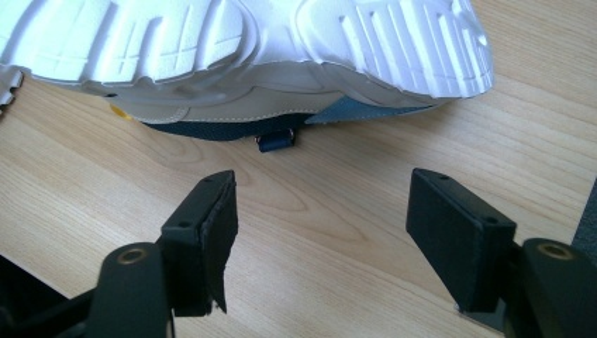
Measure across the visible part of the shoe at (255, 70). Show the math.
Physical span: about 19.0 cm
Edges: (26, 70), (492, 70)
Span in pixels = 492 - 26 = 466 px
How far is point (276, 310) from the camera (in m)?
0.180
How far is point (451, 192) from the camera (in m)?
0.084
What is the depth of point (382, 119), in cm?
19.5
